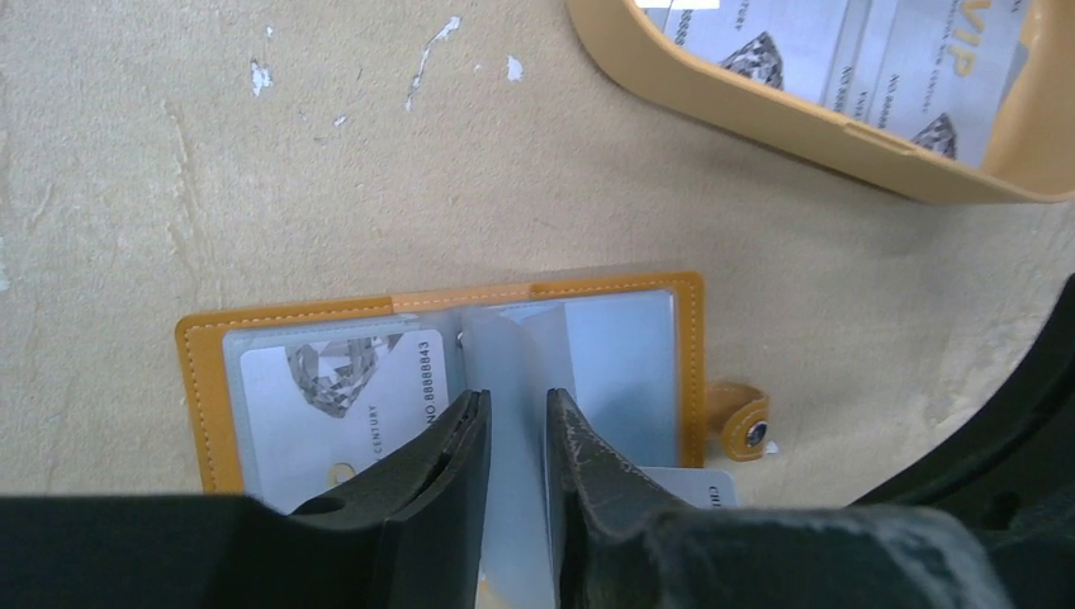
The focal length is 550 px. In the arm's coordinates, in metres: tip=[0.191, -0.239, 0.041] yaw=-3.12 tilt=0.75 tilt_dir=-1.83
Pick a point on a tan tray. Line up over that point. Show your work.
Tan tray: pixel (1028, 170)
Spot straight below the gripper: (509, 392)
Offset right in the picture ≈ 0.186 m
Offset up in the picture ≈ 0.069 m
Picture right, in the arm's axes = (cos(yaw), sin(yaw)) = (cos(-3.12), sin(-3.12)) = (-1.000, -0.022)
Picture up, in the arm's axes = (-sin(yaw), cos(yaw)) = (0.022, -1.000)
Move = offset right * picture right + offset up * picture up = 0.186 * (-1.000, -0.022) + 0.069 * (0.022, -1.000) = (-0.184, -0.073) m
Goal = tip + move = (0.191, -0.239) + (-0.184, -0.073) = (0.007, -0.312) m
Distance to move = sqrt((-0.184)^2 + (-0.073)^2) = 0.198 m
Lined up before moving (within 0.02 m)? 0.198 >= 0.02, so no
